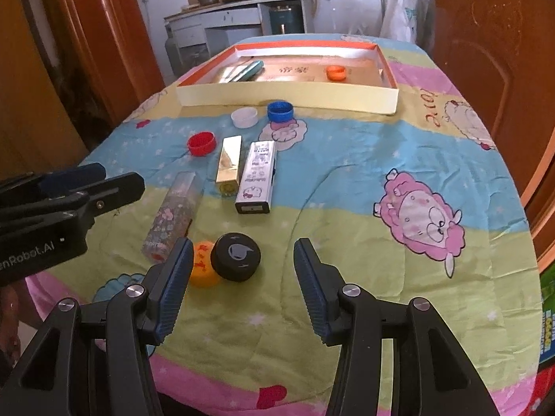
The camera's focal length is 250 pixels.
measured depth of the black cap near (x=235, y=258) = 14cm
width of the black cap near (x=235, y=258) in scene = 3cm
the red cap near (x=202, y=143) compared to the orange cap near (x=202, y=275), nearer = The orange cap
